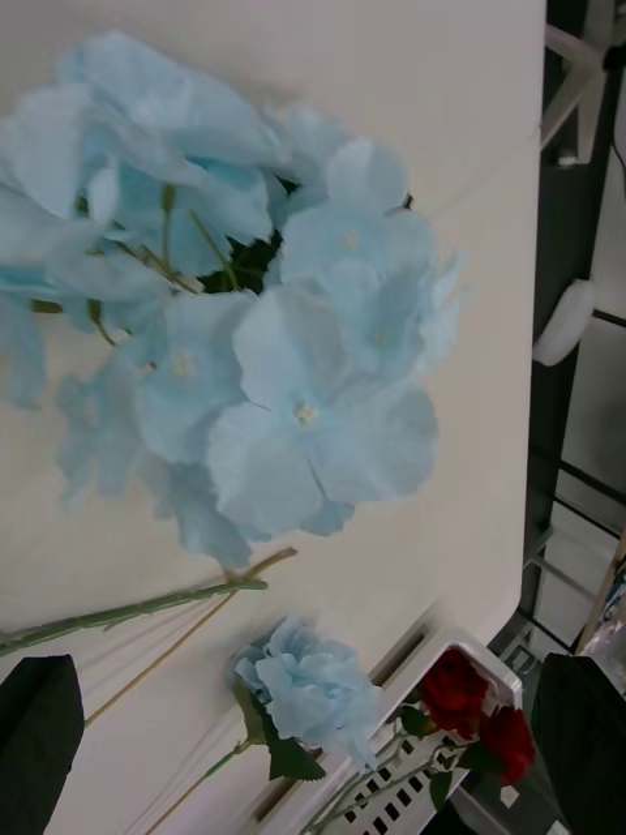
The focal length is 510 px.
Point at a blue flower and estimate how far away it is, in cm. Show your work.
Position in the image: (307, 688)
Endpoints: (277, 730), (361, 671)
Apparent span = sqrt((361 - 277)**2 + (730 - 671)**2) = 103 px
Actual span ~ 7.1 cm
Depth = focal length * actual span / apparent span = 510 * 7.1 / 103 = 35.2 cm
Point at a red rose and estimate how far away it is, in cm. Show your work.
Position in the image: (453, 694)
Endpoints: (430, 669), (479, 718)
Apparent span = sqrt((479 - 430)**2 + (718 - 669)**2) = 69 px
Actual span ~ 8.4 cm
Depth = focal length * actual span / apparent span = 510 * 8.4 / 69 = 62.1 cm
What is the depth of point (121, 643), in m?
0.294
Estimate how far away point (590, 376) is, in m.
2.425
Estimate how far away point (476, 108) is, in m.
0.272
